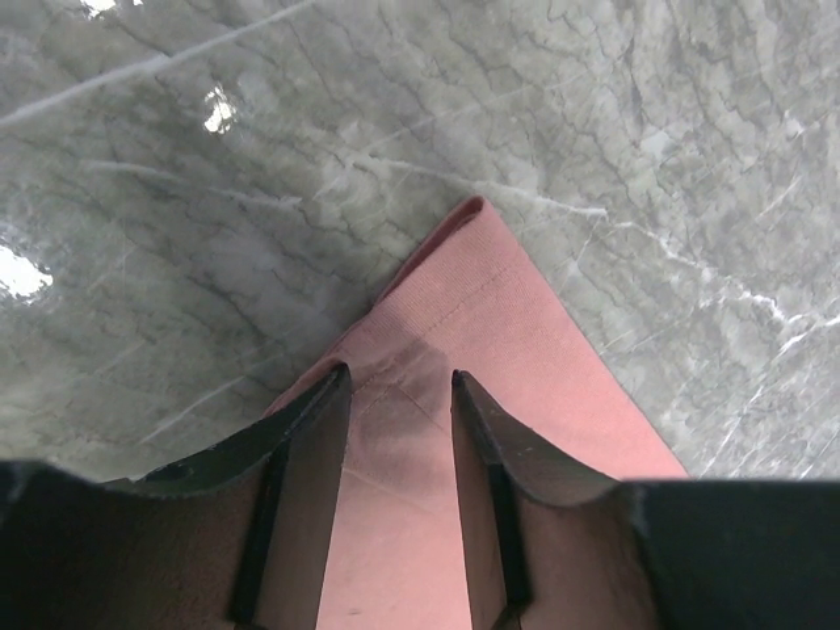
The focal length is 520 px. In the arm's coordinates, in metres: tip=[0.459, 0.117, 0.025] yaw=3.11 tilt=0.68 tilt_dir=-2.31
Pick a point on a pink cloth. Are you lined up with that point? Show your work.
Pink cloth: pixel (467, 305)
Spot straight below the gripper: (383, 364)
Gap right in the picture ≈ 0.030 m
Gap up in the picture ≈ 0.014 m
Picture right, in the arm's axes = (cos(yaw), sin(yaw)) = (cos(3.11), sin(3.11)) = (-1.000, 0.032)
Picture up, in the arm's axes = (-sin(yaw), cos(yaw)) = (-0.032, -1.000)
Move = gap right × picture right + gap up × picture up = 0.030 × (-1.000, 0.032) + 0.014 × (-0.032, -1.000) = (-0.030, -0.013) m
Goal = tip + move = (0.459, 0.117) + (-0.030, -0.013) = (0.429, 0.104) m
Distance to move = √((-0.030)² + (-0.013)²) = 0.033 m
Lined up (within 0.02 m)? 0.033 ≥ 0.02, so no
